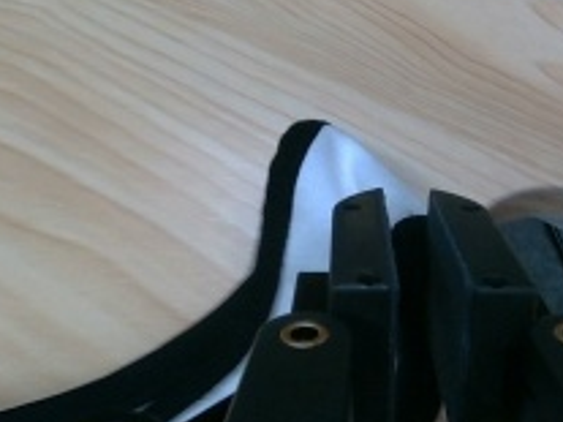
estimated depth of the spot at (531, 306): 7cm
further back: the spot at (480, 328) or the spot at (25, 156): the spot at (25, 156)
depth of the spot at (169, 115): 17cm
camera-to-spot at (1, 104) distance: 18cm
